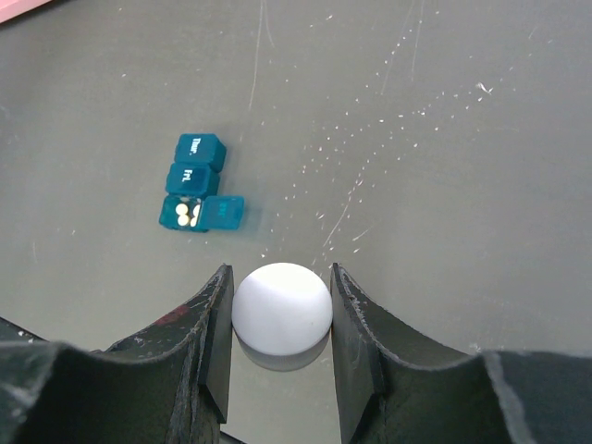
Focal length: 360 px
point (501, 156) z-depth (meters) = 0.267
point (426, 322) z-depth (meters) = 0.250
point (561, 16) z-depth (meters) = 0.286
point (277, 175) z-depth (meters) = 0.316
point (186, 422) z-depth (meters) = 0.066
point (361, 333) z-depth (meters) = 0.082
